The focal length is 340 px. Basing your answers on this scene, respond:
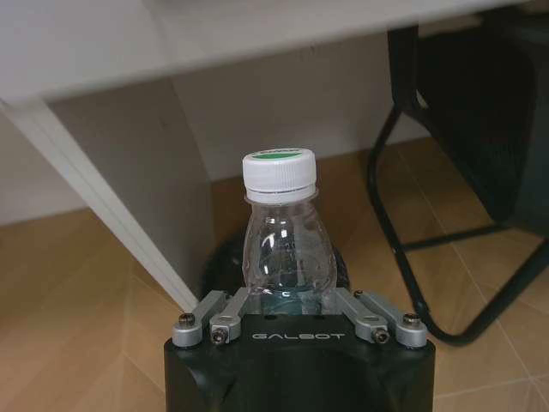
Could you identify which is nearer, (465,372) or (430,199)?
(465,372)

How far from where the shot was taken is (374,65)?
874 millimetres

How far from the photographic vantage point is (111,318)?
823 mm

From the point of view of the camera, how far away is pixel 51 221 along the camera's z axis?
1098 millimetres

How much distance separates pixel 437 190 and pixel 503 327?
1.291 ft

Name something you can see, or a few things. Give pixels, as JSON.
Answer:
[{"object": "clear plastic bottle", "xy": [281, 233]}]

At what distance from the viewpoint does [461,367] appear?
0.635 m

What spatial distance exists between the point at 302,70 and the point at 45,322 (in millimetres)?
915

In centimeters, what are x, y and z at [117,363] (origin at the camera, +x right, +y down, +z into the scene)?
(-33.9, 34.3, 74.0)

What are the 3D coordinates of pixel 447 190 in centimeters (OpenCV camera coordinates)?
(49.4, -5.1, 93.2)

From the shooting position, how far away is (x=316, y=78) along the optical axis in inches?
34.58

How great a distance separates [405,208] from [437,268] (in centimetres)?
19.8

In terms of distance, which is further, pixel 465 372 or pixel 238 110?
pixel 238 110

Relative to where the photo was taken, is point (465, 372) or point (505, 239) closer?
point (465, 372)

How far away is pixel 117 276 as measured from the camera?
908 millimetres

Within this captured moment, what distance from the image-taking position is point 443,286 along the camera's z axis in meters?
0.744

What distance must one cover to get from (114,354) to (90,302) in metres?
0.181

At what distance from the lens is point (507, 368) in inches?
24.55
